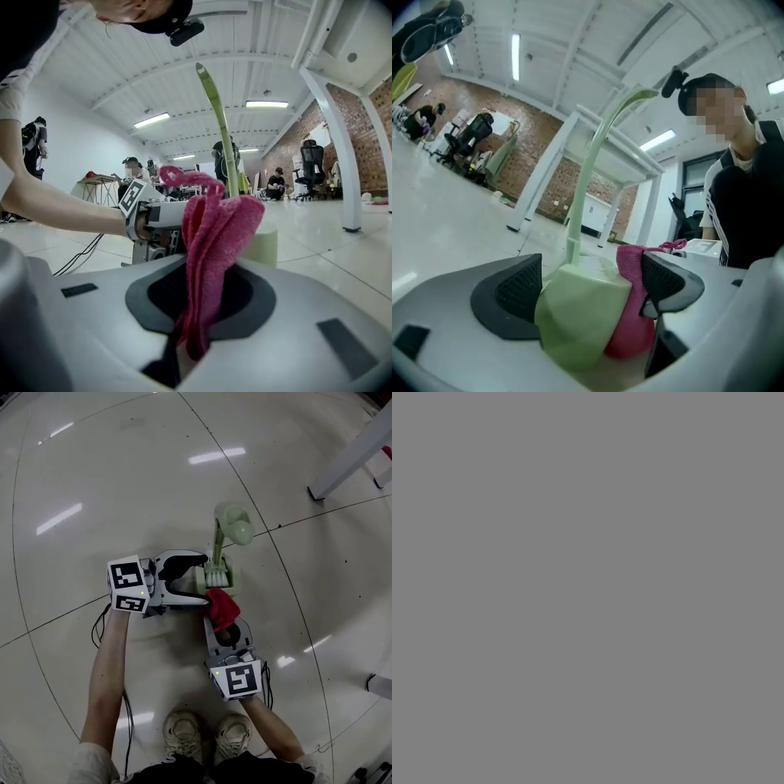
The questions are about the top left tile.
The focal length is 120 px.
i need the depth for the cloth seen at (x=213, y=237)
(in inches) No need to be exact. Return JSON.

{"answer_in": 3}

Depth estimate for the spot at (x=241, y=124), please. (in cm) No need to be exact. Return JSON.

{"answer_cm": 374}

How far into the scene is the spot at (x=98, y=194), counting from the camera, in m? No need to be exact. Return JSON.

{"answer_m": 2.50}

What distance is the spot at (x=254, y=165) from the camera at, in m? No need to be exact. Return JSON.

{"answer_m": 6.14}

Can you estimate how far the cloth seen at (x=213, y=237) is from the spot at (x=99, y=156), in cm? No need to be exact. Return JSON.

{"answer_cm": 388}

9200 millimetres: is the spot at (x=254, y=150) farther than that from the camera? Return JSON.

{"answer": false}

